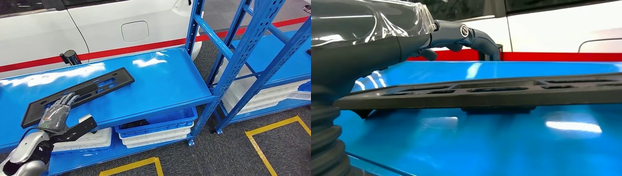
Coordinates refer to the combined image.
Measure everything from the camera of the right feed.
Are the camera and point (609,55) separated by more than 20 cm? Answer yes or no. yes
